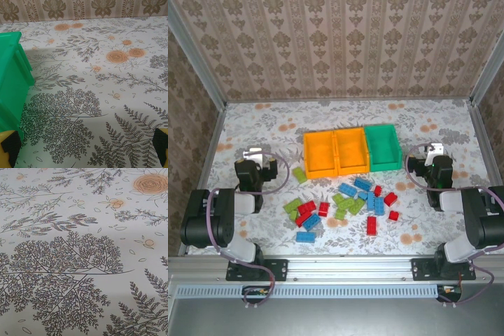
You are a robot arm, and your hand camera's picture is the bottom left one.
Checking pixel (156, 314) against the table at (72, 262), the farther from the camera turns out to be the table at (72, 262).
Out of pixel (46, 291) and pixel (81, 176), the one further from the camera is pixel (81, 176).
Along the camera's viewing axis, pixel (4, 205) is 10.8 inches out.
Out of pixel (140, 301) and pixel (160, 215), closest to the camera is pixel (140, 301).
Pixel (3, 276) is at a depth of 7.9 inches.
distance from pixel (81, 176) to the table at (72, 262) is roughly 5.7 inches
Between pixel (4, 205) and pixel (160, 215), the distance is 7.3 inches.
